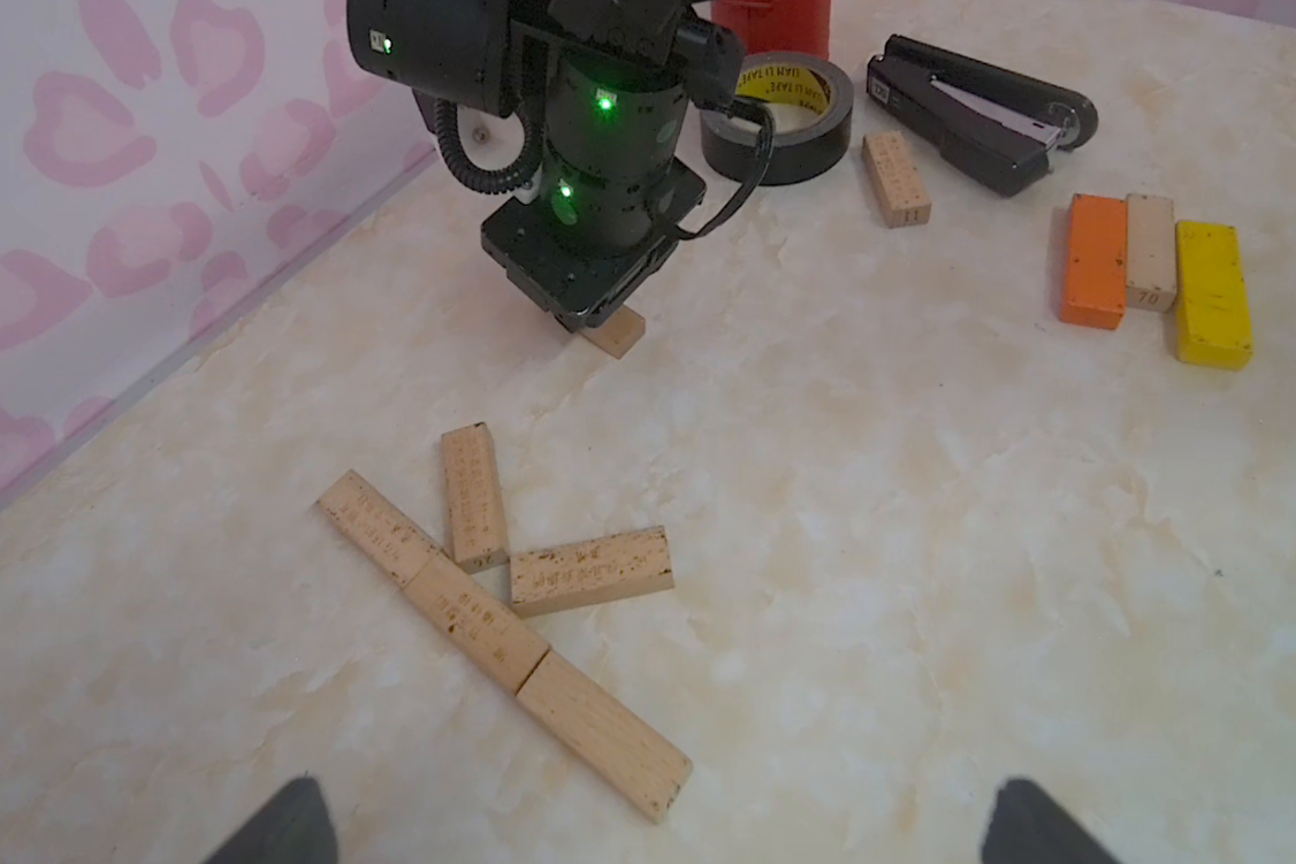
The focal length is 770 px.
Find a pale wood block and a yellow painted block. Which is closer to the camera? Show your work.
Pale wood block: at (616, 567), depth ≈ 35.8 cm
Yellow painted block: at (1214, 293), depth ≈ 40.7 cm
Compare the depths: 35.8 < 40.7
Answer: pale wood block
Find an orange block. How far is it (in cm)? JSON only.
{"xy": [1091, 304], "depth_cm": 41.3}
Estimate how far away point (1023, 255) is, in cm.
45.9
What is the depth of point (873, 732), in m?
0.318
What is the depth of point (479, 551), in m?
0.371
